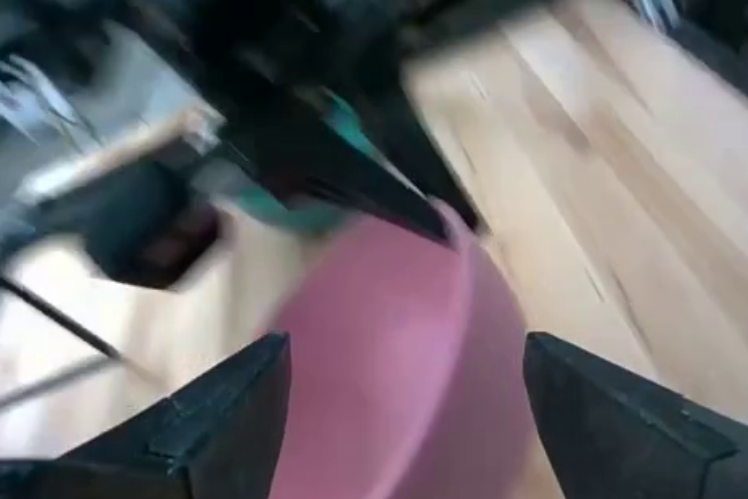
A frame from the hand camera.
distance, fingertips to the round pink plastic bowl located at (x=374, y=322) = 10.8 centimetres.
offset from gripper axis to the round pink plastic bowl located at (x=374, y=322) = 0.5 centimetres left; 4.2 centimetres down.
